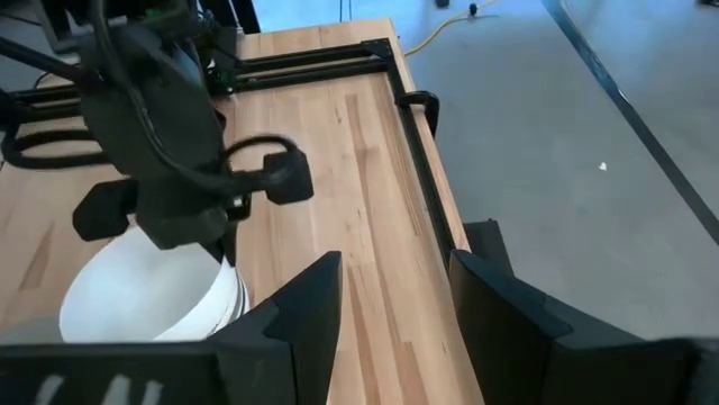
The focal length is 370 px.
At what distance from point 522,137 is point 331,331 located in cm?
185.4

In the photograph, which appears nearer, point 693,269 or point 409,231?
point 409,231

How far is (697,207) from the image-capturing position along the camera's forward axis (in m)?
1.52

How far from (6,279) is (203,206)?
50.7 cm

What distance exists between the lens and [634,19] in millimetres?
2182

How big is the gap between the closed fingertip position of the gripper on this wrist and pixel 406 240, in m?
0.45

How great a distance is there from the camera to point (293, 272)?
0.53 meters

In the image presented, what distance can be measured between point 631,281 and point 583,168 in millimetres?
532

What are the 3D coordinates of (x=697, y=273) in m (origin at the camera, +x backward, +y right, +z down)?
(-1.388, 1.274, 0.270)

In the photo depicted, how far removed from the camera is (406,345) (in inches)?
18.67

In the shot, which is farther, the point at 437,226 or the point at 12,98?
the point at 12,98

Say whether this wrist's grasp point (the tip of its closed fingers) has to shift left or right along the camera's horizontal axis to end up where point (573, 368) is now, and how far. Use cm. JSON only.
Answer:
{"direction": "right", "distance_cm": 2.0}

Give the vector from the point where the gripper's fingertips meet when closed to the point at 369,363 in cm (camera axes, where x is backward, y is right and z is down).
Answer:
(-35.5, -0.6, 18.6)

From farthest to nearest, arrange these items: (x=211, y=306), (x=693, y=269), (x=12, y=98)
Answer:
(x=693, y=269), (x=12, y=98), (x=211, y=306)

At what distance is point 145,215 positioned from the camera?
0.26m

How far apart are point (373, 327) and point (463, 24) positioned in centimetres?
220.0

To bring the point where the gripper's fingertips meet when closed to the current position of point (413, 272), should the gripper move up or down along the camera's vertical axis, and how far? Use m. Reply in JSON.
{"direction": "down", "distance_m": 0.081}

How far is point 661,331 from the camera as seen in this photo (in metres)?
1.29

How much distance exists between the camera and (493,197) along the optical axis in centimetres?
158.0

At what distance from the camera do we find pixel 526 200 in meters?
1.57

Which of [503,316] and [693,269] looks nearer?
[503,316]

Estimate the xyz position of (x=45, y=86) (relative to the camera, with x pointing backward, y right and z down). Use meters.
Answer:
(-0.733, -0.651, -0.238)

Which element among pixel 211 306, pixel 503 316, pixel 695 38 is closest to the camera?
pixel 503 316

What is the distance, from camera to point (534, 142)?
1729mm

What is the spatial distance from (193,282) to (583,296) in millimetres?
1424

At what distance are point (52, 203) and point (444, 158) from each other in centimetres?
142.1

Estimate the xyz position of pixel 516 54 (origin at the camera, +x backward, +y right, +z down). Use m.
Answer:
(-2.048, 0.851, -0.841)
